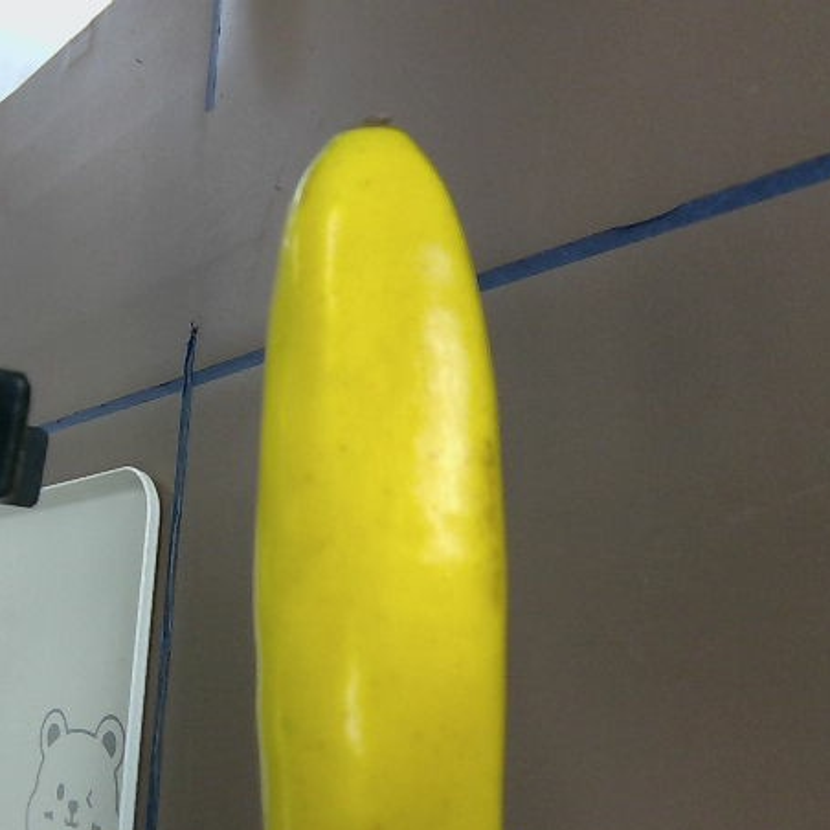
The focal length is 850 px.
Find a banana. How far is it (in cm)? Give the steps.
Location: (379, 522)
Edges: (257, 504), (502, 504)
Apparent size = 502 - 257 = 245 px
Actual size ≈ 3.4 cm
Depth = focal length · actual size / apparent size = 850 · 3.4 / 245 = 11.8 cm
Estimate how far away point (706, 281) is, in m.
0.324
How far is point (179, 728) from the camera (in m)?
0.484
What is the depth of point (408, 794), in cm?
10.6
